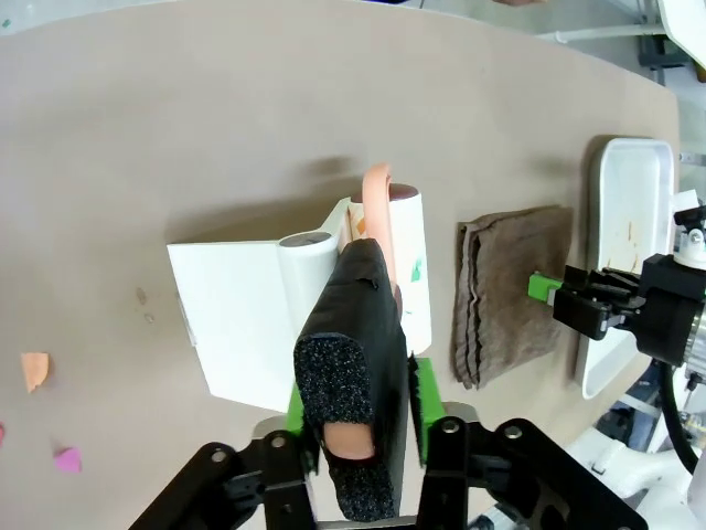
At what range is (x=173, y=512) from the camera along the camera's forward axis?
0.074 m

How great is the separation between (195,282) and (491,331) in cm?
27.1

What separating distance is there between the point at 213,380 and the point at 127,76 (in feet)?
0.633

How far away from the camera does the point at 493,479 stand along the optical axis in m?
0.095

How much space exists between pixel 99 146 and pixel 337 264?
0.153 metres

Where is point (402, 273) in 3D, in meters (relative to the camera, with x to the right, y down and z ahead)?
(0.024, -0.007, 0.227)

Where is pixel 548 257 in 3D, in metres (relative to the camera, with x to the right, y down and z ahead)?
(0.199, -0.030, 0.389)

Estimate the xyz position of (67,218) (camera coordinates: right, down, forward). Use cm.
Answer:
(-16.3, -3.8, 17.8)

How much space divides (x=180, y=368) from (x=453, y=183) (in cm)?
24.6

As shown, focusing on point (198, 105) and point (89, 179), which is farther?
point (198, 105)

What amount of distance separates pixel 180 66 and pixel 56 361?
0.623 ft

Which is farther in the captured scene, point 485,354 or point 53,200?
point 485,354

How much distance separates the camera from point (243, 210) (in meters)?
0.231

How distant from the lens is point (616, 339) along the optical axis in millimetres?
580

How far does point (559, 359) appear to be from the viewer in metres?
0.479

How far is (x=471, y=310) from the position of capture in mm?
346

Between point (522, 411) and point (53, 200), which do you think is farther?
point (522, 411)

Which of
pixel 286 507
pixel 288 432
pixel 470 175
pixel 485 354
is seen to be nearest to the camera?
pixel 286 507

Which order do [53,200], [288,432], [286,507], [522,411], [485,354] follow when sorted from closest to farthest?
[286,507], [288,432], [53,200], [485,354], [522,411]

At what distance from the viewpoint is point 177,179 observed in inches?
8.11

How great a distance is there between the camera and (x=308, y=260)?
6.30 inches

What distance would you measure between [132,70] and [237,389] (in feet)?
0.656

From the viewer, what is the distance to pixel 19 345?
0.175m
